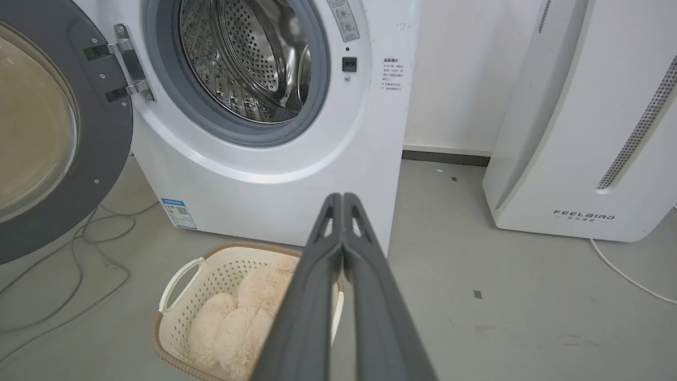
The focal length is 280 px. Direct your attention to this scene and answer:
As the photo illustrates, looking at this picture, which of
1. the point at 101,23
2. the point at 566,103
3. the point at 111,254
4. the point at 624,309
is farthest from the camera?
the point at 111,254

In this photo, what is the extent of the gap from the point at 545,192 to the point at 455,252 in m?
0.258

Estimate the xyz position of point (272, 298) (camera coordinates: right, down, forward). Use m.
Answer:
(-0.121, 0.197, 0.499)

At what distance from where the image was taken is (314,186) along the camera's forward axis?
0.565 metres

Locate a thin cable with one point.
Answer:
(65, 288)

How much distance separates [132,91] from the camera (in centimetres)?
49.2

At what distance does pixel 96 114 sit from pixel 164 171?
0.202 metres

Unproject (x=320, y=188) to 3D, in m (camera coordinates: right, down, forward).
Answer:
(-0.036, -0.004, 0.565)

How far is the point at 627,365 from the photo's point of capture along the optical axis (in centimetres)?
48.6

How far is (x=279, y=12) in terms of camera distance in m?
0.716

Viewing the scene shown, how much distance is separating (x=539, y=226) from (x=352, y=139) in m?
0.596

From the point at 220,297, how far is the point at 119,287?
13.70 inches

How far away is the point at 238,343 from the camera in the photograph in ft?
1.438

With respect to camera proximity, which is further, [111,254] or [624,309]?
[111,254]

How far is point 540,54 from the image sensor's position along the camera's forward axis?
561 mm

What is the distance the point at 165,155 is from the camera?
23.56 inches

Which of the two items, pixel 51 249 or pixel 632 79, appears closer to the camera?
pixel 632 79

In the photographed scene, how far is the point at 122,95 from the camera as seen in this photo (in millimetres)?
481
